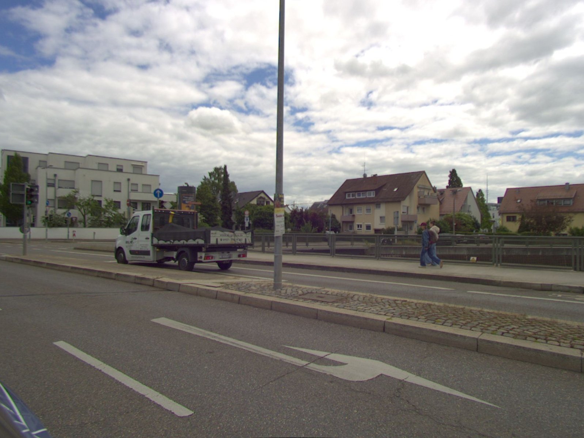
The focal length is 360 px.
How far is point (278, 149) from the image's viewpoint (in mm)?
7379

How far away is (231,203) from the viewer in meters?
78.9

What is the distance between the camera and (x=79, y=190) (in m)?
53.5

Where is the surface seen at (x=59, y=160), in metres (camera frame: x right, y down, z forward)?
(-34.70, -8.50, 55.04)

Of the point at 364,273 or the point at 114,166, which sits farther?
the point at 114,166

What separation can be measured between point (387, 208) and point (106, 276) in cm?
5108

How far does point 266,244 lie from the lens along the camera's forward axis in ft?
40.8

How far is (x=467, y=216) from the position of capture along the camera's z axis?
63075 millimetres

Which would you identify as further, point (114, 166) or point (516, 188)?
point (516, 188)

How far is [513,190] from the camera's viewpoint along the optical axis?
7094 cm

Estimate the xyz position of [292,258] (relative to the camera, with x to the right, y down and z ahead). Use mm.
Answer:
(57, 1849, 17654)

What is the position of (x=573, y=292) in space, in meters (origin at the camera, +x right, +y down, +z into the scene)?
(6.95, 1.78, 8.85)

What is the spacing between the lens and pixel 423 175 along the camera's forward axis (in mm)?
58110

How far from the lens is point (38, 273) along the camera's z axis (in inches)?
489

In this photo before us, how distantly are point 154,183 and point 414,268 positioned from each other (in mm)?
55163

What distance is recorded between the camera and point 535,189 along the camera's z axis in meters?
68.2

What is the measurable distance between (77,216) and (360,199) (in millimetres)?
43676

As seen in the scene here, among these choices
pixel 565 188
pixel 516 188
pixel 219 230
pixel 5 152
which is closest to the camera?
pixel 219 230

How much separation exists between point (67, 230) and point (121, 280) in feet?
157

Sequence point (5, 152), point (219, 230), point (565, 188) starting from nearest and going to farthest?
point (219, 230), point (5, 152), point (565, 188)

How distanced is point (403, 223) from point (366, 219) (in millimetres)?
6600

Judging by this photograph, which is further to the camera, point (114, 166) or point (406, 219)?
point (114, 166)

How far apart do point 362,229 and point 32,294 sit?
55.3 metres
